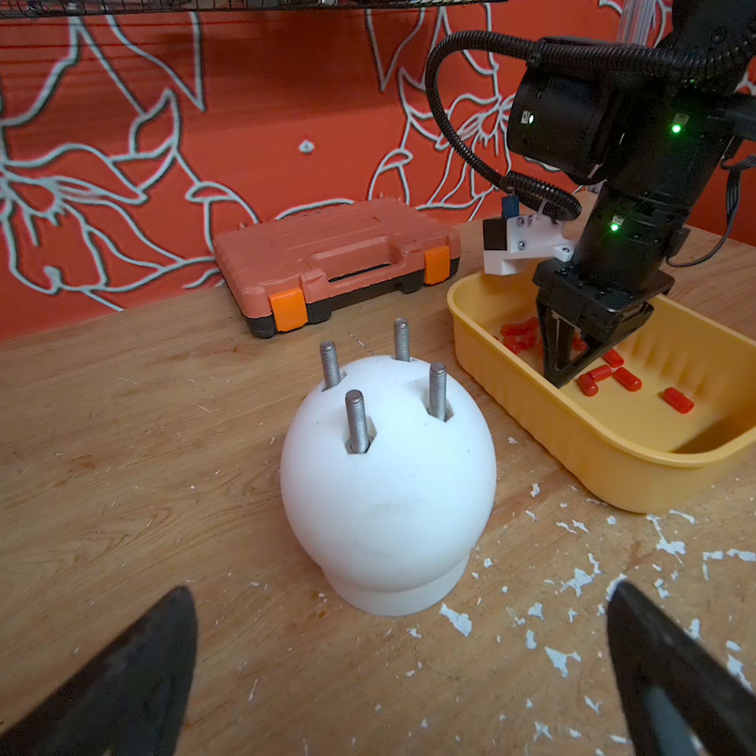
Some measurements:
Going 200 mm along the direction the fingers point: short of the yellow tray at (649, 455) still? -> no
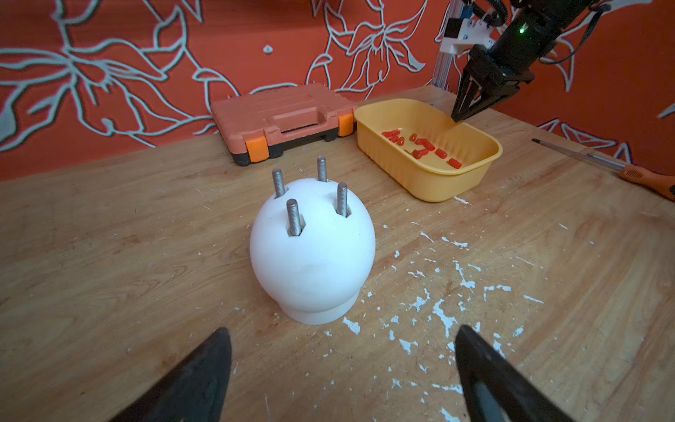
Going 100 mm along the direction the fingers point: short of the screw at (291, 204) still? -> no
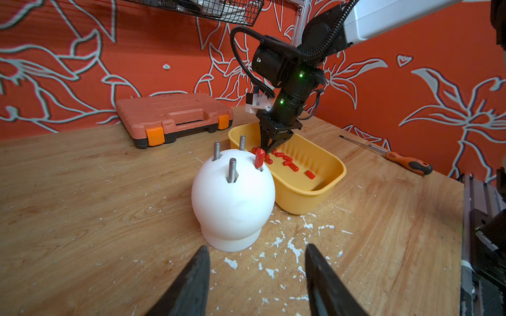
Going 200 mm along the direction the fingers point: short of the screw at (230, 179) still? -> no
